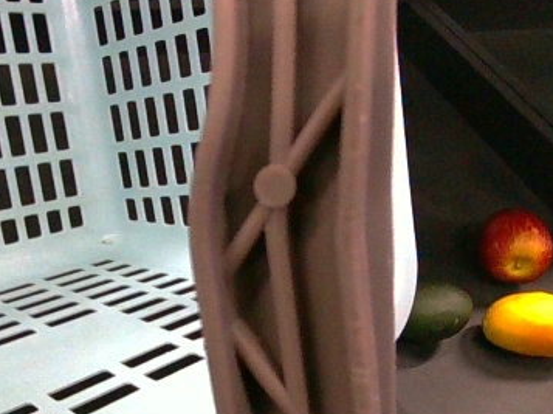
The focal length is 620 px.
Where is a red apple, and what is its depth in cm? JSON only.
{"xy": [518, 245], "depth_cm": 67.9}
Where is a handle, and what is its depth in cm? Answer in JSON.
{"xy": [293, 255], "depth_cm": 7.1}
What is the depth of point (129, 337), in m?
0.269
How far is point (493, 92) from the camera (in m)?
0.900
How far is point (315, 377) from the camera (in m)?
0.069
